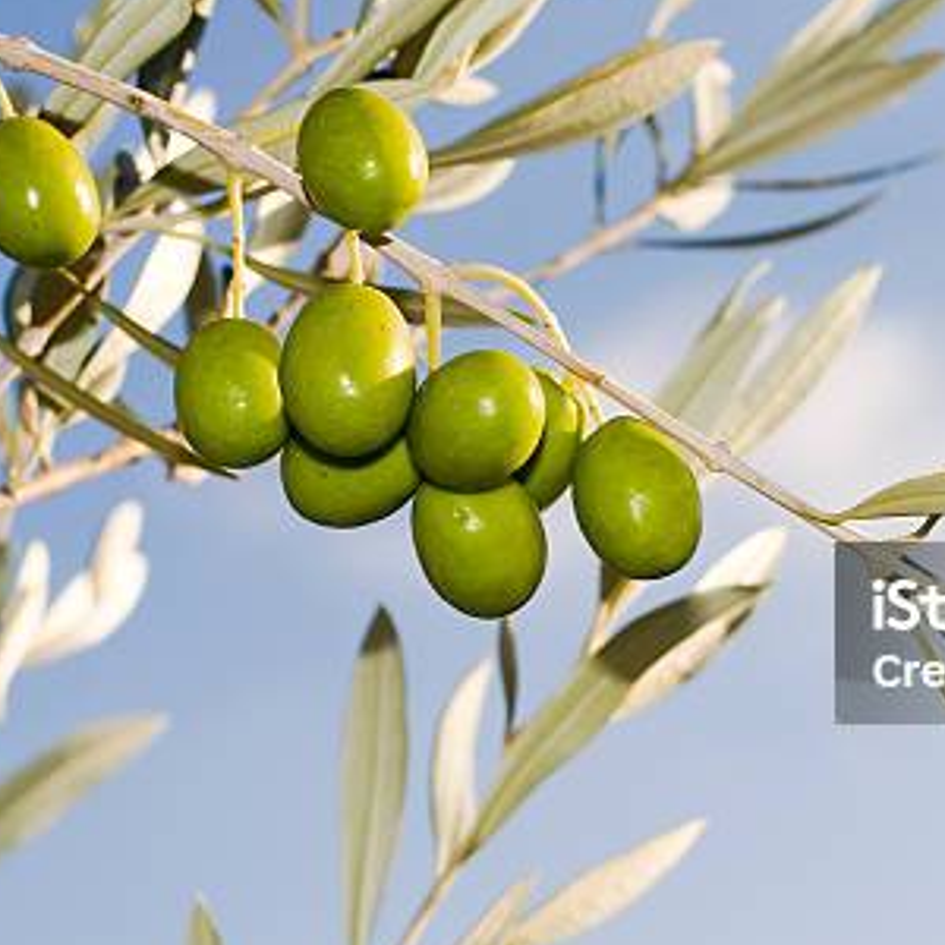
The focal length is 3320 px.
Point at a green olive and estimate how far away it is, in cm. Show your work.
Position in the image: (348, 370)
Edge pixels: (344, 458), (351, 285)
Apparent size = √((351 - 344)² + (458 - 285)²) = 173 px
Physical size ≈ 1.9 cm
Depth = focal length · physical size / apparent size = 3320 · 1.9 / 173 = 36.5 cm
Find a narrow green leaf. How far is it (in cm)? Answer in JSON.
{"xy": [373, 779], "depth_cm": 53.6}
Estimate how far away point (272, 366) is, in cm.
37.6
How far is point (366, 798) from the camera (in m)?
0.53
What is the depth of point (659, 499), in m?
0.36
